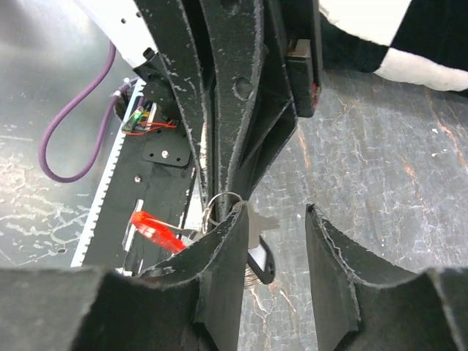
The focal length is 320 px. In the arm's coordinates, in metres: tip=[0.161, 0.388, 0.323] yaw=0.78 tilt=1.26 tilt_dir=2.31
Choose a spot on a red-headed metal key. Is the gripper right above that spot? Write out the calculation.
Red-headed metal key: at (150, 226)
Where the gripper would land: (251, 269)
Gap right in the picture ≈ -0.069 m
Gap up in the picture ≈ 0.001 m
Picture right, in the arm's axes = (cos(yaw), sin(yaw)) = (cos(0.78), sin(0.78)) = (0.711, 0.703)
Picture up, in the arm's axes = (-sin(yaw), cos(yaw)) = (-0.703, 0.711)
Move = gap right × picture right + gap up × picture up = -0.069 × (0.711, 0.703) + 0.001 × (-0.703, 0.711) = (-0.050, -0.048) m
Goal = tip + move = (0.161, 0.388) + (-0.050, -0.048) = (0.111, 0.340) m
Distance to move = √((-0.050)² + (-0.048)²) = 0.069 m
Lined up (within 0.02 m)? 0.069 ≥ 0.02, so no
